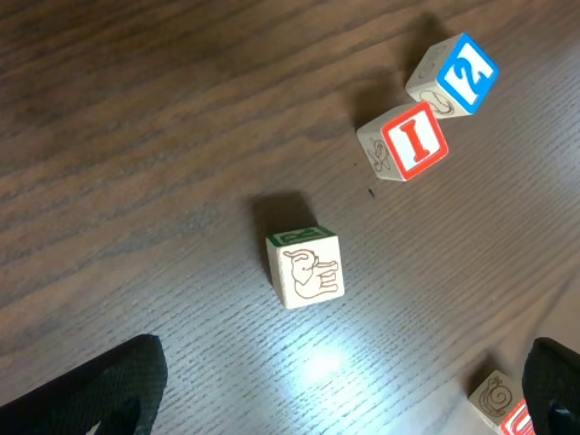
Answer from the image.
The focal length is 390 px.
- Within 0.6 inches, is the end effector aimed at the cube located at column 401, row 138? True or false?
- false
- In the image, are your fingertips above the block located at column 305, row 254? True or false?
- false
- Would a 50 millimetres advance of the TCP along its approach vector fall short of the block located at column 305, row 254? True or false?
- true
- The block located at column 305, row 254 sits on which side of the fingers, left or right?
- left
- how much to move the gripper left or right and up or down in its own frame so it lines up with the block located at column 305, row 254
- left by 2 centimetres and down by 2 centimetres
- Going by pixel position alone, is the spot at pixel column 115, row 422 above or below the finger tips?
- below
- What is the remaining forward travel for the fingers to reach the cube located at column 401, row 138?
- 12 centimetres
